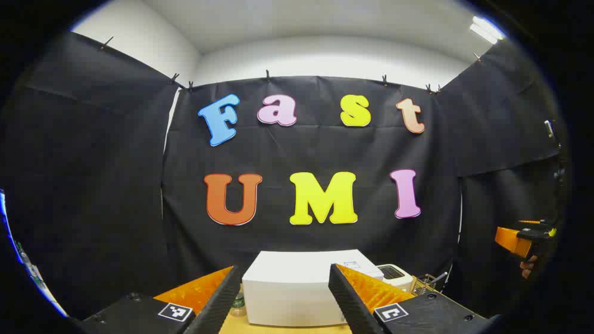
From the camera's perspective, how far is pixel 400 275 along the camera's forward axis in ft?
1.554

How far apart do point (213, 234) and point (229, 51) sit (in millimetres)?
1819

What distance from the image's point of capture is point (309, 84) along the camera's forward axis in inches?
41.04

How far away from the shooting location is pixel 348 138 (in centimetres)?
95.0

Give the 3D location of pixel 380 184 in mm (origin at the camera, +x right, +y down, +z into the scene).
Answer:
(419, 93, 883)

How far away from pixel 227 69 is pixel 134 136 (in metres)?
1.091

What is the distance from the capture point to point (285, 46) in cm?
128.8

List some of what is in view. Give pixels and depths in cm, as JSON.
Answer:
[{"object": "microwave oven", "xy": [294, 288], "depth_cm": 38.7}]

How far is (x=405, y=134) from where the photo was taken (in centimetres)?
93.2

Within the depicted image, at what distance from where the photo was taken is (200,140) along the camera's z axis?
93.7 centimetres

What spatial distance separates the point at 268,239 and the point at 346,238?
37.5cm

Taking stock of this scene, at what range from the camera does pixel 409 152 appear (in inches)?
35.89

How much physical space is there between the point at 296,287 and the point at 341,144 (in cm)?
76.6

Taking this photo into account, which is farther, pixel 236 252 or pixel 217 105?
pixel 217 105

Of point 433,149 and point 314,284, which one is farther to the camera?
point 433,149

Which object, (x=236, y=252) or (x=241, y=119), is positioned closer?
(x=236, y=252)

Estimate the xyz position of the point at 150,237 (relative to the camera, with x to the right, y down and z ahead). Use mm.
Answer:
(-722, 377, 667)

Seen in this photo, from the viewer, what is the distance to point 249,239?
0.820 m
